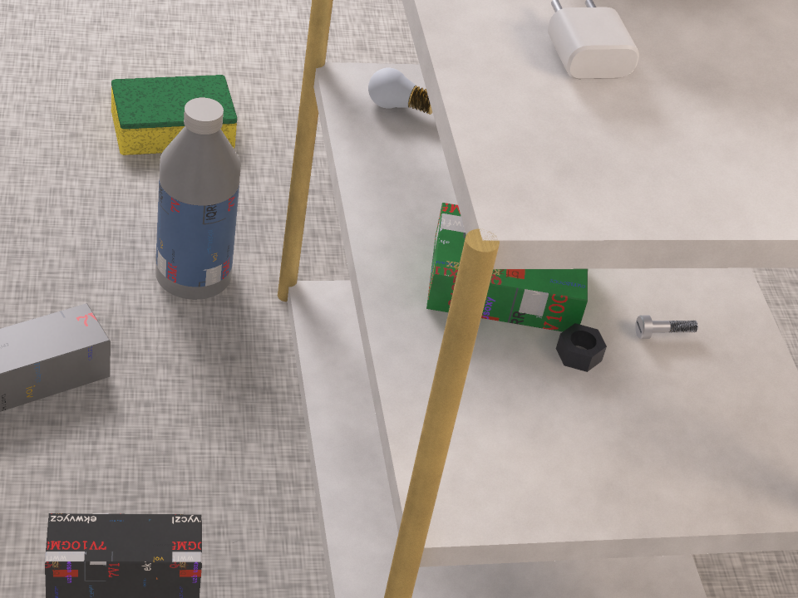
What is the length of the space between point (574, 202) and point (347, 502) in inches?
19.18

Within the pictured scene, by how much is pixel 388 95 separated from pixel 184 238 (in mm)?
244

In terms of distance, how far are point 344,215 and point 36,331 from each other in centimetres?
30.1

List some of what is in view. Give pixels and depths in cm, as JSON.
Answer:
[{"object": "charger", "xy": [592, 41], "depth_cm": 76.3}, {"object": "nut", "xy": [584, 340], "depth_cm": 95.7}]

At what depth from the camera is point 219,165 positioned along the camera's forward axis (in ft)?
3.952

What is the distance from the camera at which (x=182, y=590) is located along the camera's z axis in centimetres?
91.0

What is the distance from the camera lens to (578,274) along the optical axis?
96.3 cm

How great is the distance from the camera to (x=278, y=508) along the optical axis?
1.142m

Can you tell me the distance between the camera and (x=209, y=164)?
1200 millimetres

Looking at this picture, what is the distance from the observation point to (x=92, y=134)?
4.671 ft

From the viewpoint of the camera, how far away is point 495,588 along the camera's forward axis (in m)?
1.096

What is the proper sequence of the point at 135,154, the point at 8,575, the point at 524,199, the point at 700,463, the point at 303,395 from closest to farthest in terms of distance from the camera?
the point at 524,199, the point at 700,463, the point at 8,575, the point at 303,395, the point at 135,154

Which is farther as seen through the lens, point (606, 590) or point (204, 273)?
point (204, 273)

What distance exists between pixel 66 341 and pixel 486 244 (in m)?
0.585

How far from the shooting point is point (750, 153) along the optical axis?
749mm

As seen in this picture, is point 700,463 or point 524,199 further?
point 700,463

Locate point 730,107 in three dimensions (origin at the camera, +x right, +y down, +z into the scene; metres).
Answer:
(0.167, -0.097, 0.775)

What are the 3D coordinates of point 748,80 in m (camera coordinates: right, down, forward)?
(0.181, -0.113, 0.794)
